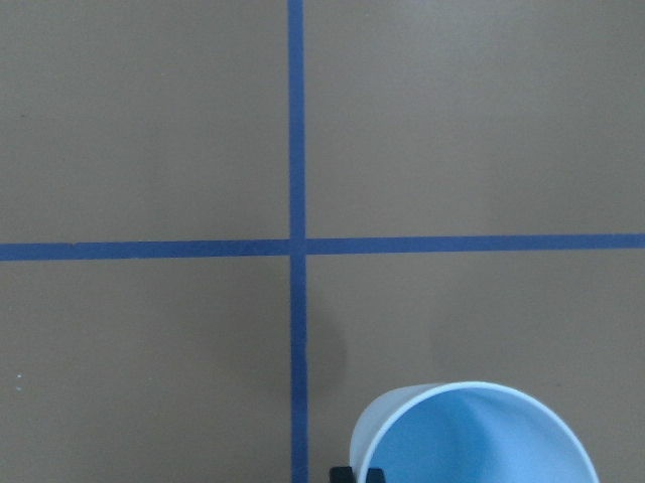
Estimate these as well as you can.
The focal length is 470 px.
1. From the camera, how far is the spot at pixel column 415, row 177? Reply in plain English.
From the lens, the spot at pixel column 415, row 177 is about 304 mm away.
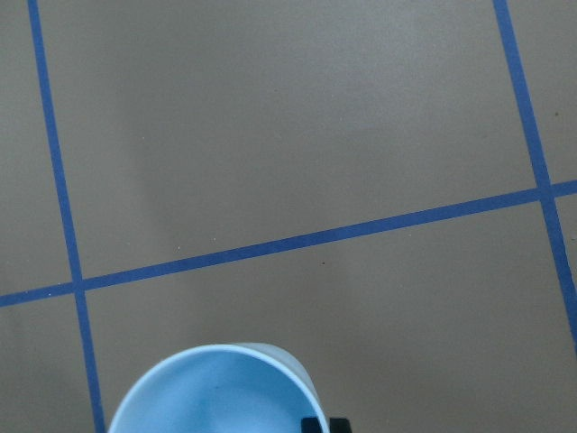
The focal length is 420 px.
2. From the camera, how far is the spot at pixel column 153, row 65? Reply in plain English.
From the lens, the spot at pixel column 153, row 65 is about 366 mm away.
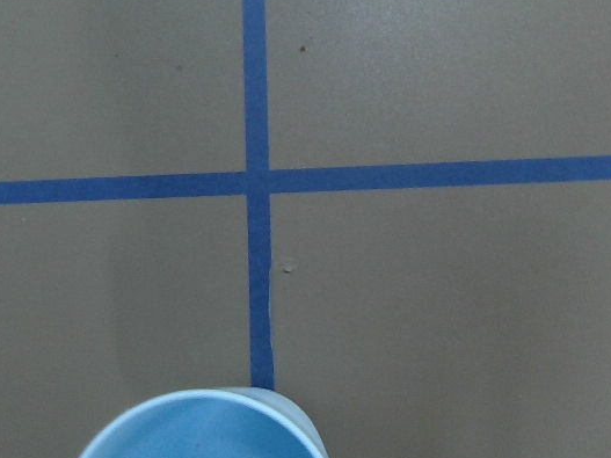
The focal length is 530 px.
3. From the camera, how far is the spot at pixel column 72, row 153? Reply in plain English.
From the lens, the spot at pixel column 72, row 153 is about 234 mm away.
